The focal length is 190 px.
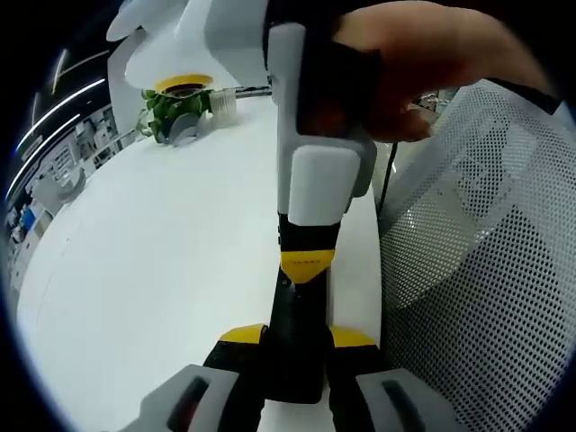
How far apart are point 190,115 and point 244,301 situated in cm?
51.4

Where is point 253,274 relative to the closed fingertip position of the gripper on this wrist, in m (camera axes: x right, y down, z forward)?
(-0.035, -0.012, 0.033)

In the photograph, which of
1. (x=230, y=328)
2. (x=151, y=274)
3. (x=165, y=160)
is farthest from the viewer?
(x=165, y=160)

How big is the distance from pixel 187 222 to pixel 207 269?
8.1 centimetres

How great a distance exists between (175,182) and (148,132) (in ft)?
1.313

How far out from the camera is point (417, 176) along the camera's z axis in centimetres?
17.5

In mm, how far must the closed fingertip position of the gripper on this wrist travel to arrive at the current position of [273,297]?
24

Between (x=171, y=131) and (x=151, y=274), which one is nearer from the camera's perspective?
(x=151, y=274)

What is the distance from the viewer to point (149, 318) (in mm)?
119

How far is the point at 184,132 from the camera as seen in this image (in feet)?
1.328

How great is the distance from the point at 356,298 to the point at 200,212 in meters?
0.200

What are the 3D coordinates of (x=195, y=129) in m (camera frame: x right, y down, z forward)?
(-0.295, -0.290, 0.440)

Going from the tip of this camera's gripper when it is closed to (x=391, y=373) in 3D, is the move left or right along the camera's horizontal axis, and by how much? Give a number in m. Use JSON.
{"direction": "right", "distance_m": 0.039}

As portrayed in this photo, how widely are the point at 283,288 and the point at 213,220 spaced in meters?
0.125

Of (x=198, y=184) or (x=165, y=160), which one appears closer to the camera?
(x=198, y=184)

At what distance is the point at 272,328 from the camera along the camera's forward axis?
103mm

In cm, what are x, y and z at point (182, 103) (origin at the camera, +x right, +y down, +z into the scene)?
(-34.6, -37.9, 40.0)

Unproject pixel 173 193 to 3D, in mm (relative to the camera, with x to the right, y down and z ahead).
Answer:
(-199, -57, 255)

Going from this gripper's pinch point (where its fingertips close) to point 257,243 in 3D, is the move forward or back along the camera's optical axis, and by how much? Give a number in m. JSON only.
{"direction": "forward", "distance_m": 0.057}

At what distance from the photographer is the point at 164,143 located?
0.442 m

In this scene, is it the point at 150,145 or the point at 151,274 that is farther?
the point at 150,145

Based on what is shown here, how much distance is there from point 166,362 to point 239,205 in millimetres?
188

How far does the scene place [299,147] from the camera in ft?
0.155

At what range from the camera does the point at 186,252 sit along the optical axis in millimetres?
173

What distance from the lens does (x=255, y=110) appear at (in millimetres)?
682

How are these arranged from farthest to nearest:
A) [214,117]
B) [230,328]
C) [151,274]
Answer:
1. [214,117]
2. [151,274]
3. [230,328]

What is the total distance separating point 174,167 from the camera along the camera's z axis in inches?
12.66
